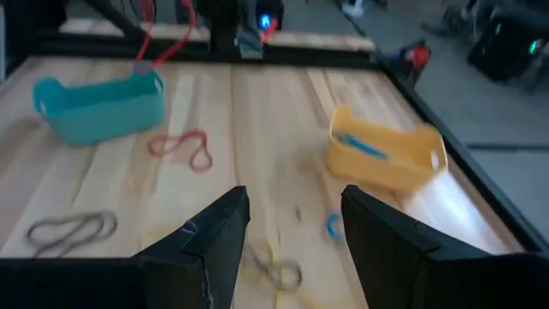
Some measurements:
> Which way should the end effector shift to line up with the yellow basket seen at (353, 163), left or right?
Confirmed: right.
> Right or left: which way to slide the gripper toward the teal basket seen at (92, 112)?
Hmm, left.
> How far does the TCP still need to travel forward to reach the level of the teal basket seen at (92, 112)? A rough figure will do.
I'd say 248 millimeters.
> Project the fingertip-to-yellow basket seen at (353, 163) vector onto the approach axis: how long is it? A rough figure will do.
238 millimeters from the fingertips.
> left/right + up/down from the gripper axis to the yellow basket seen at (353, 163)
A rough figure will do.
Go 93 millimeters to the right and 86 millimeters down.
